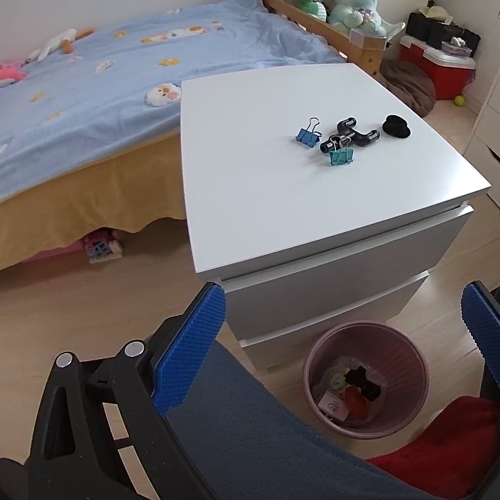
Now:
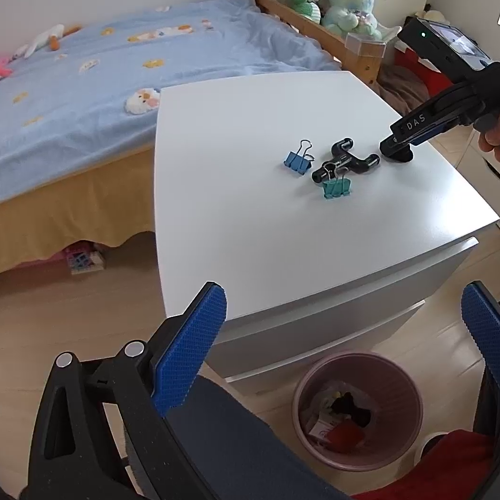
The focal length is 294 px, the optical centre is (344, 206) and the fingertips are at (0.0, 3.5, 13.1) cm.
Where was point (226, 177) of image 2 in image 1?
[244, 151]
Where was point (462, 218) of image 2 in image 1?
[456, 184]
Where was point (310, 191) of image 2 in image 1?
[318, 160]
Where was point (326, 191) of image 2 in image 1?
[332, 159]
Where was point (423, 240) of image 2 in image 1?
[420, 201]
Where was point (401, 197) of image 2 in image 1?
[399, 165]
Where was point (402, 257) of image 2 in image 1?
[400, 213]
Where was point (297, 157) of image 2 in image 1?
[307, 132]
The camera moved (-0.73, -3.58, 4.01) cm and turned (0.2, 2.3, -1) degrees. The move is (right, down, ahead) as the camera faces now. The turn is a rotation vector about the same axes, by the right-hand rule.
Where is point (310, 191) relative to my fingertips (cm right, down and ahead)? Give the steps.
Same point in image 1: (318, 160)
Lens distortion: small
Corrected for the turn = (318, 160) rotated by (-0.2, -2.3, 1) degrees = (307, 160)
Shift in y = 160 - 191 = -31 px
Pixels from centre = 160 - 206 = -46 px
Depth = (focal length * move down - pixels from centre * move ahead) / shift = (294 * (-3.58) - (-46) * 4.01) / (-31) = (-1052.52 - (-184.46)) / (-31) = -868.06 / (-31) = 28.0 cm
Right of the camera = (x - centre x) * depth / focal length = (310 - 344) * 28.0 / 294 = -3.2 cm
Down from the camera = (y - centre y) * depth / focal length = (191 - 206) * 28.0 / 294 = -1.4 cm
From the fingertips = (right, down, depth) - fingertips = (-3.2, -1.4, 28.0) - (0.0, 3.5, 13.1) = (-3.2, -4.9, 14.9) cm
If I closed now, would that point be between the fingertips? no
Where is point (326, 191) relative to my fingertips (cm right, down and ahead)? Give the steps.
Same point in image 1: (332, 159)
Lens distortion: small
Corrected for the turn = (332, 159) rotated by (-0.2, -2.3, 1) degrees = (321, 160)
Shift in y = 160 - 191 = -31 px
Pixels from centre = 160 - 206 = -46 px
Depth = (focal length * move down - pixels from centre * move ahead) / shift = (294 * (-3.58) - (-46) * 4.01) / (-31) = (-1052.52 - (-184.46)) / (-31) = -868.06 / (-31) = 28.0 cm
Right of the camera = (x - centre x) * depth / focal length = (326 - 344) * 28.0 / 294 = -1.7 cm
Down from the camera = (y - centre y) * depth / focal length = (191 - 206) * 28.0 / 294 = -1.4 cm
From the fingertips = (right, down, depth) - fingertips = (-1.7, -1.4, 28.0) - (0.0, 3.5, 13.1) = (-1.7, -4.9, 14.9) cm
If I closed now, would that point be between the fingertips? no
